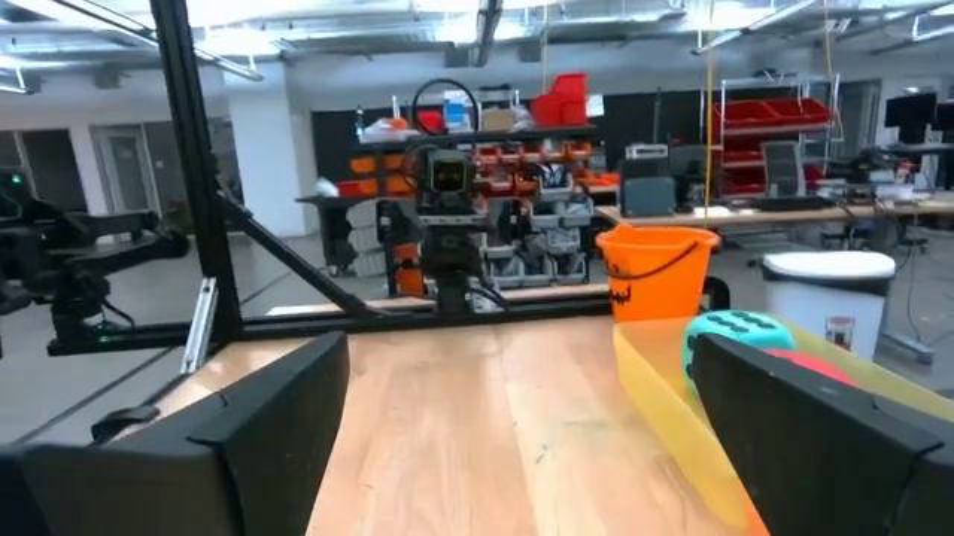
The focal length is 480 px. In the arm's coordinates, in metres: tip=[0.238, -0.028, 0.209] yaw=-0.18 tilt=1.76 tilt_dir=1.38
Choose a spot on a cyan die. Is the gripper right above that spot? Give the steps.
Cyan die: at (753, 328)
Where the gripper would land: below the image
Gap right in the image ≈ 0.250 m
Gap up in the image ≈ 0.344 m
Image right, in the arm's axes = (cos(yaw), sin(yaw)) = (cos(-0.18), sin(-0.18)) = (0.984, -0.179)
Image up, in the arm's axes = (-sin(yaw), cos(yaw)) = (0.179, 0.984)
Move = gap right × image right + gap up × image up = 0.250 × (0.984, -0.179) + 0.344 × (0.179, 0.984) = (0.308, 0.294) m
Target = tip + move = (0.238, -0.028) + (0.308, 0.294) = (0.546, 0.266) m
Distance to move = √(0.308² + 0.294²) = 0.426 m
Lined up (within 0.02 m)? 0.426 ≥ 0.02, so no
